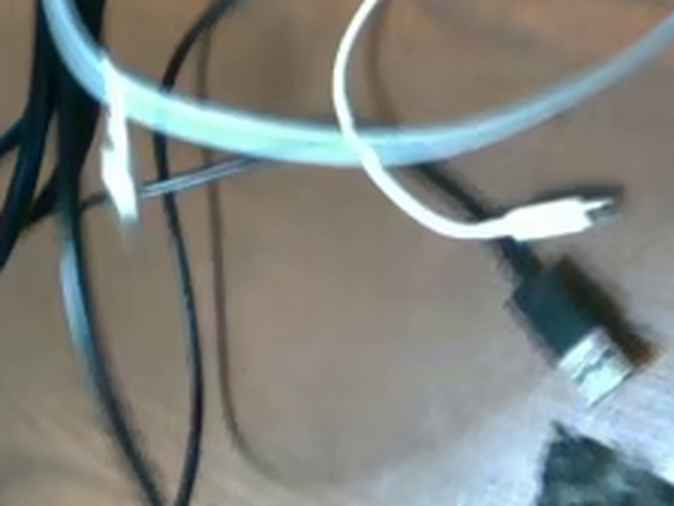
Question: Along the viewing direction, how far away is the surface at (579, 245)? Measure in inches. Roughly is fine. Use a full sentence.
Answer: The surface at (579, 245) has a depth from the camera of 11 inches.

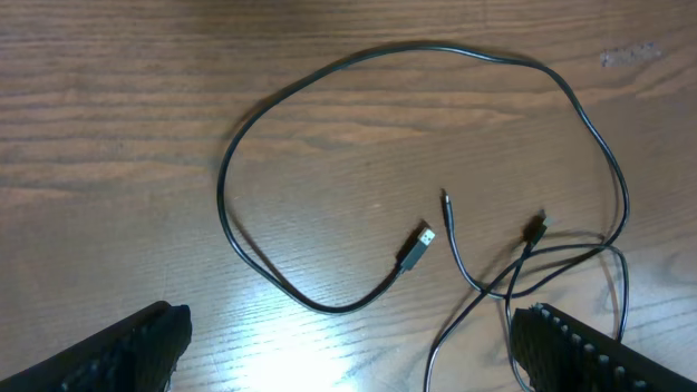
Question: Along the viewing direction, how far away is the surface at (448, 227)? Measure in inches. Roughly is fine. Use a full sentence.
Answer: The surface at (448, 227) has a depth from the camera of 13 inches.

